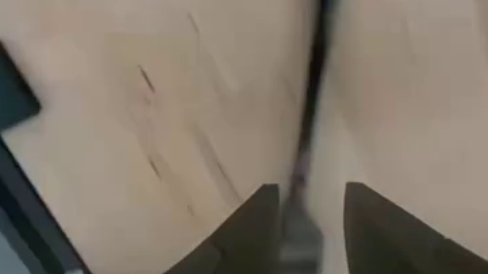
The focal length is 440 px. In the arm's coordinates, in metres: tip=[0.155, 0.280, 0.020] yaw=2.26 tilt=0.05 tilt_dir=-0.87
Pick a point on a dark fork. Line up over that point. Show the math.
Dark fork: pixel (310, 119)
Spot straight below the gripper: (312, 150)
Gap right in the image ≈ 0.000 m
Gap up in the image ≈ 0.011 m
Image right, in the arm's axes = (cos(yaw), sin(yaw)) = (cos(2.26), sin(2.26)) = (-0.636, 0.772)
Image up, in the arm's axes = (-sin(yaw), cos(yaw)) = (-0.772, -0.636)
Move = gap right × image right + gap up × image up = 0.000 × (-0.636, 0.772) + 0.011 × (-0.772, -0.636) = (-0.008, -0.007) m
Target = tip + move = (0.155, 0.280) + (-0.008, -0.007) = (0.147, 0.273) m
Distance to move = √((-0.008)² + (-0.007)²) = 0.011 m
Lined up already (within 0.02 m)? 0.011 < 0.02, so yes
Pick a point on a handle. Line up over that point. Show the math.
Handle: pixel (316, 42)
Spot straight below the gripper: (312, 150)
Gap right in the image ≈ 0.001 m
Gap up in the image ≈ 0.034 m
Image right, in the arm's axes = (cos(yaw), sin(yaw)) = (cos(2.26), sin(2.26)) = (-0.636, 0.772)
Image up, in the arm's axes = (-sin(yaw), cos(yaw)) = (-0.772, -0.636)
Move = gap right × image right + gap up × image up = 0.001 × (-0.636, 0.772) + 0.034 × (-0.772, -0.636) = (-0.027, -0.021) m
Target = tip + move = (0.155, 0.280) + (-0.027, -0.021) = (0.128, 0.259) m
Distance to move = √((-0.027)² + (-0.021)²) = 0.034 m
Lined up already (within 0.02 m)? 0.034 ≥ 0.02, so no
